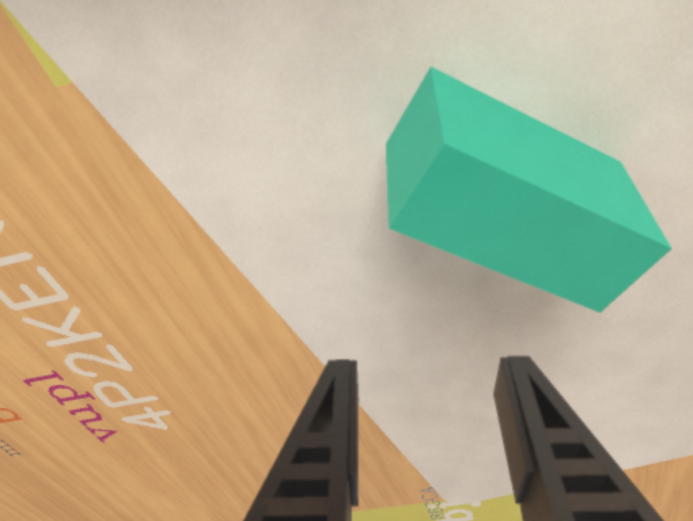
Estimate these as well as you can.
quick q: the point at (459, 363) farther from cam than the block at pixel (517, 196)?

Yes.

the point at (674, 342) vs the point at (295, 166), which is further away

point at (674, 342)

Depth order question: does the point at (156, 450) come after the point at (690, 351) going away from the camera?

Yes.

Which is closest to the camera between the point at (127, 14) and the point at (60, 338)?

point at (127, 14)

